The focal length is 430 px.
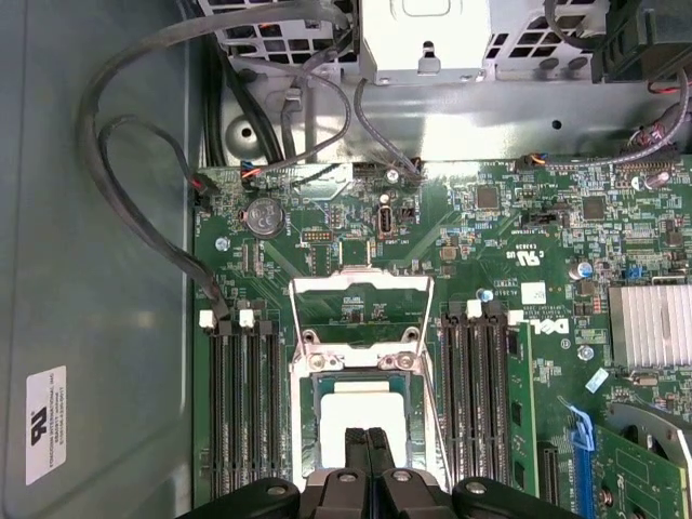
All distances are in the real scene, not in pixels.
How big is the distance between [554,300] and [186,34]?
214 millimetres

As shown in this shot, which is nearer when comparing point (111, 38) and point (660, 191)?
point (111, 38)

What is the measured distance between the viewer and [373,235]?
0.23 m

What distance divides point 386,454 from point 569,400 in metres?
0.15

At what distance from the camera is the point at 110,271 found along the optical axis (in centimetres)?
16.0

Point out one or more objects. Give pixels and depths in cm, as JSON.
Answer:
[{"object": "cpu cover", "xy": [328, 283], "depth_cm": 22.8}]

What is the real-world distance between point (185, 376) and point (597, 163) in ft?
0.81

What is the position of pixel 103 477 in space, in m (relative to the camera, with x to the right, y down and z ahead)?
(-0.087, 0.076, 0.151)

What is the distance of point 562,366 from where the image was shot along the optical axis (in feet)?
0.75

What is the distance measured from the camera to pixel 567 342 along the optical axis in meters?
0.23

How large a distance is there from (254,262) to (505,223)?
140mm

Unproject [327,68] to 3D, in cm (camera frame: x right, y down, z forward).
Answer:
(-1.2, -11.6, 25.3)

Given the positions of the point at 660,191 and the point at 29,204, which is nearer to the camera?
the point at 29,204

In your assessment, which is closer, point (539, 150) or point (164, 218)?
point (164, 218)

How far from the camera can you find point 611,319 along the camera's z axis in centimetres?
22.9

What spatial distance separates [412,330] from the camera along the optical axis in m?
0.23

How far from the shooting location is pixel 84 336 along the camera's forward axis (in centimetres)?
14.3

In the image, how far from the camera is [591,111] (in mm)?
253
